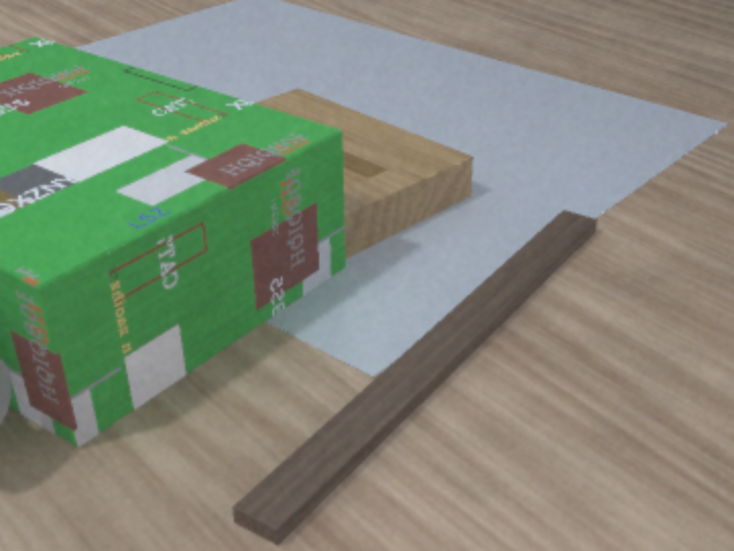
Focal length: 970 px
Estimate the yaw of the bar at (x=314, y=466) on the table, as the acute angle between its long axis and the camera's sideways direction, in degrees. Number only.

55

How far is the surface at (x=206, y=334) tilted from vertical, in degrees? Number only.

0

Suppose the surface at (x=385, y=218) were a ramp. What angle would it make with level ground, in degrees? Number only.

90

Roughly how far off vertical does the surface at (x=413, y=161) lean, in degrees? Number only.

90

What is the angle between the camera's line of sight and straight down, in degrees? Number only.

59

